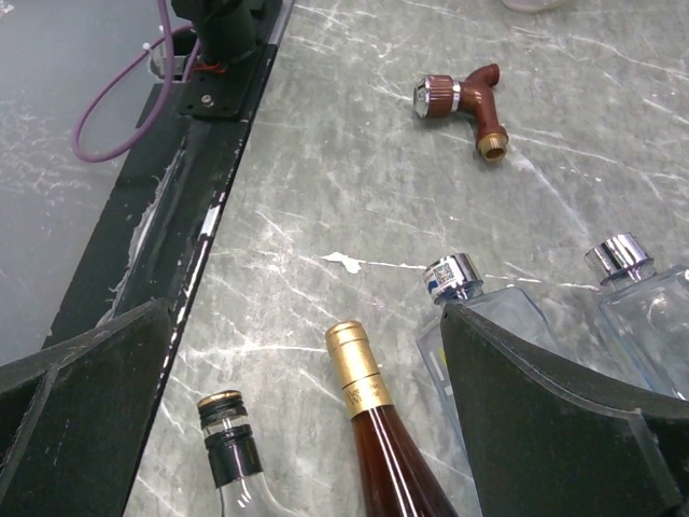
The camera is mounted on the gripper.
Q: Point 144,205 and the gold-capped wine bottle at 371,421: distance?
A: 11.8 inches
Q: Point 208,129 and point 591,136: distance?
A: 14.4 inches
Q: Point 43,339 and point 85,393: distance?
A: 14.1 inches
